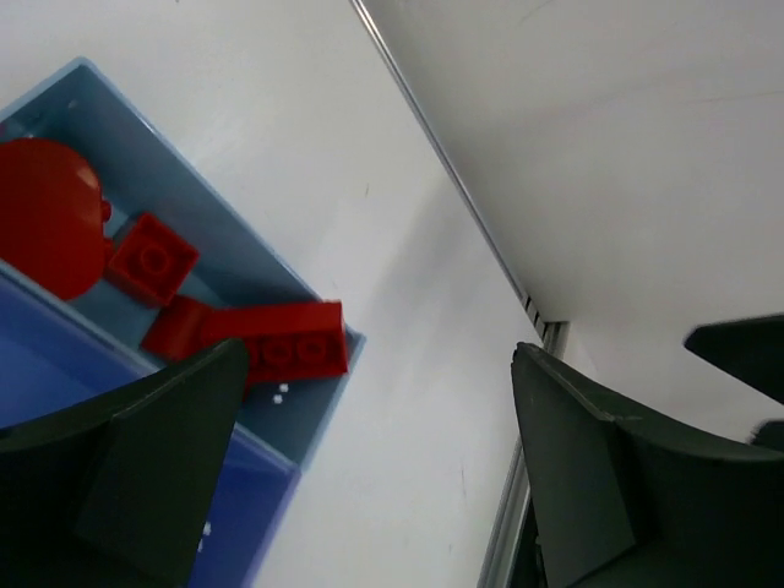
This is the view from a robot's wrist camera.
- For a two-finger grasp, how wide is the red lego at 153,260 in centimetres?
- Approximately 3.1 cm
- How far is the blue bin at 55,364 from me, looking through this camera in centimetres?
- Approximately 20.0 cm
